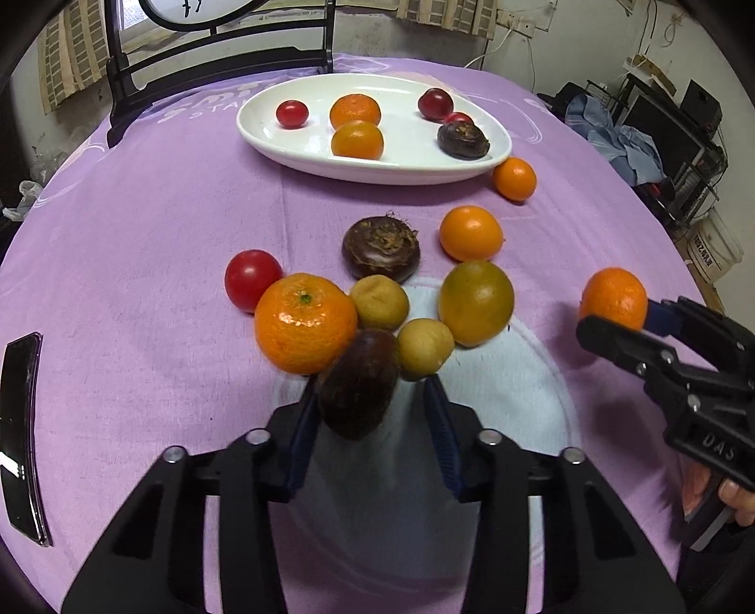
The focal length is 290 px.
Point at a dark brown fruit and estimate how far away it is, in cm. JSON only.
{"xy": [359, 383], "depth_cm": 9.1}
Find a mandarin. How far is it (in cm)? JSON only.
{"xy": [306, 324], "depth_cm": 10.6}
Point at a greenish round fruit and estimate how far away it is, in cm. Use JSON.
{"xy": [475, 302], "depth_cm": 12.2}
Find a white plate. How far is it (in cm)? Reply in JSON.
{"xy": [264, 130], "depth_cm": 21.6}
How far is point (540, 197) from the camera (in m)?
0.223
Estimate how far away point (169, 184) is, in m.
0.183
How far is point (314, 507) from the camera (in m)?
0.097
